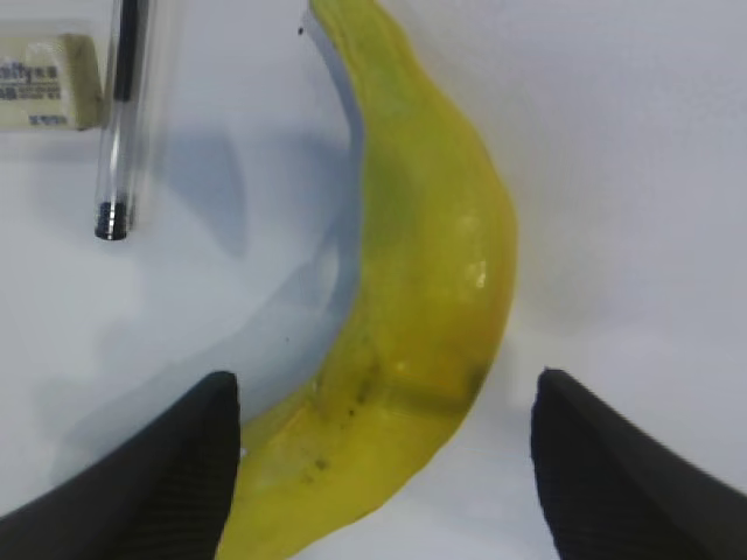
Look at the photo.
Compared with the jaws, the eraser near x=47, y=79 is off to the left.
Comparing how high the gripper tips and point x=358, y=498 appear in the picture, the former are higher.
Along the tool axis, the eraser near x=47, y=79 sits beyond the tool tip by 4.2 cm.
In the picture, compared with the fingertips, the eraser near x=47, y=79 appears higher.
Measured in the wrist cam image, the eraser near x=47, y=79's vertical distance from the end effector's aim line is 6.4 cm up.
